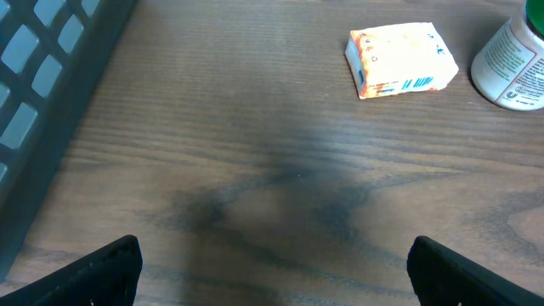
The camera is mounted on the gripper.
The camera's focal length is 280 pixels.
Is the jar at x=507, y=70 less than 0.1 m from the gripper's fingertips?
Nope.
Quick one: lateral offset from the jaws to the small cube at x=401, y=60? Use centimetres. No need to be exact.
Right: 10 cm.
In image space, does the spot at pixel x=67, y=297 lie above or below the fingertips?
Below.
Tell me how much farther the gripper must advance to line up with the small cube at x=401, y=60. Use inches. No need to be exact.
About 6 in.
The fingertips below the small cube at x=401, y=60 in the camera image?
Yep.
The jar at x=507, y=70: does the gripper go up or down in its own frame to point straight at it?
Up.
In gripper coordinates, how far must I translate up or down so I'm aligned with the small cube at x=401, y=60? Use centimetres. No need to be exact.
Up: 4 cm.
